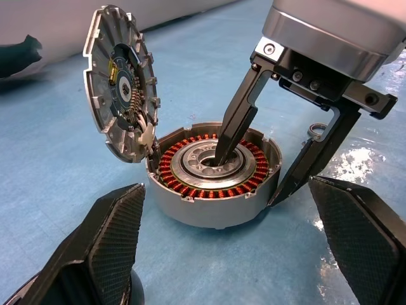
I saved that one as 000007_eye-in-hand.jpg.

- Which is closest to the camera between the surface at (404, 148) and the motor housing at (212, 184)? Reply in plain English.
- The motor housing at (212, 184) is closest.
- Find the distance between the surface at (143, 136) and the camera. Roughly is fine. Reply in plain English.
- Estimated at 169 millimetres.
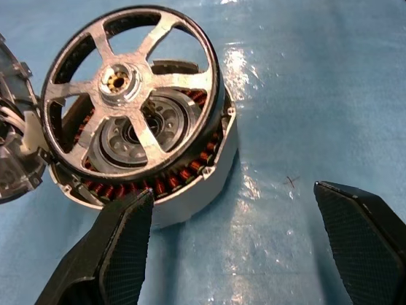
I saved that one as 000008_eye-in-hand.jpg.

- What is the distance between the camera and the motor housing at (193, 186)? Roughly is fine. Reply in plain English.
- Somewhere near 117 millimetres.
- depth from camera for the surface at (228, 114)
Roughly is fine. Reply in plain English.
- It's 133 millimetres away.
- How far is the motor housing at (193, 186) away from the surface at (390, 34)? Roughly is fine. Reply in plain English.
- That's roughly 191 millimetres.
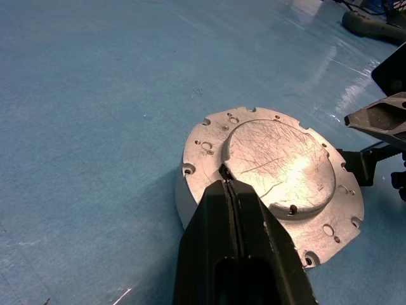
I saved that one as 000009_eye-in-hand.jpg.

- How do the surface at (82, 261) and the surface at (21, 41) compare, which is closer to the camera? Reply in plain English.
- The surface at (82, 261).
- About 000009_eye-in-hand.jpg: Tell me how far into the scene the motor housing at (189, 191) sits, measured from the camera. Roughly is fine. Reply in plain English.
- Around 107 millimetres.
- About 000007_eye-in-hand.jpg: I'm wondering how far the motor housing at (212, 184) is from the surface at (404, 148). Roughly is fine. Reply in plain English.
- Roughly 204 millimetres.
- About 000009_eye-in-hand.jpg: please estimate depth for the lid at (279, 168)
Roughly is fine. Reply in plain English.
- Around 120 millimetres.
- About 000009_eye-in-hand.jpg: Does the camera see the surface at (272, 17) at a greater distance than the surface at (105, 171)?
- yes
